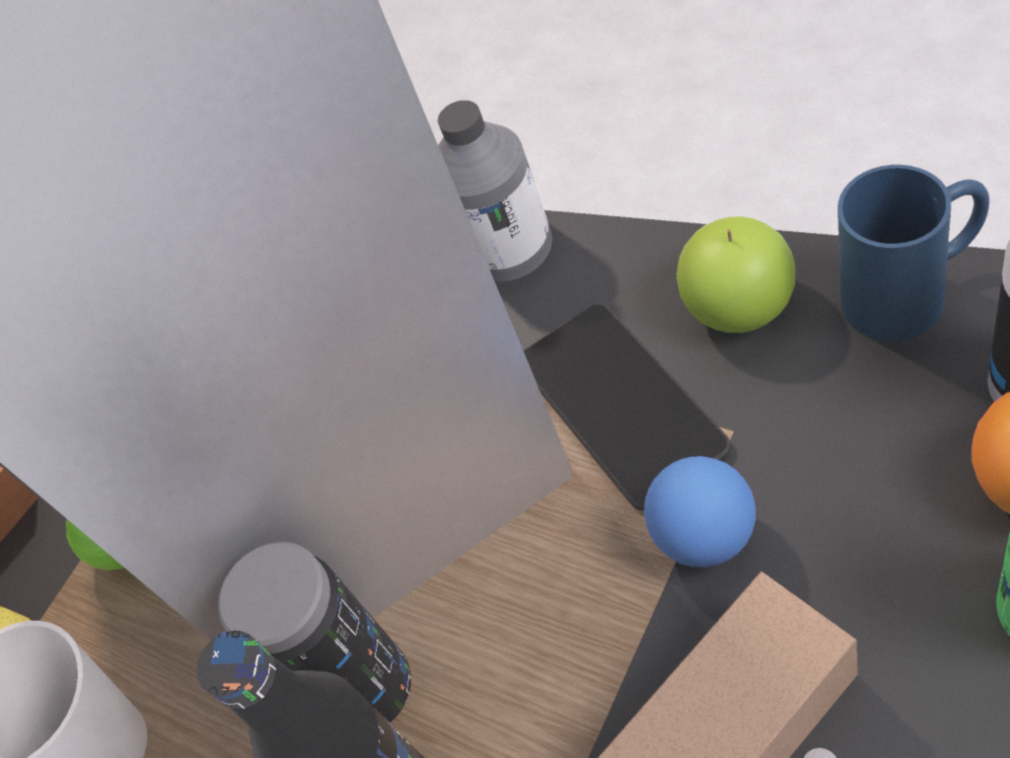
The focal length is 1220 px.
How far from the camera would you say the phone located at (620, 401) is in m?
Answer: 0.827 m
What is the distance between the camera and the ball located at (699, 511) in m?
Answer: 0.707 m
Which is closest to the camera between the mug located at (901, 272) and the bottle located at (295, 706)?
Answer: The bottle
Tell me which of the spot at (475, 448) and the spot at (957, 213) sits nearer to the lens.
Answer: The spot at (475, 448)
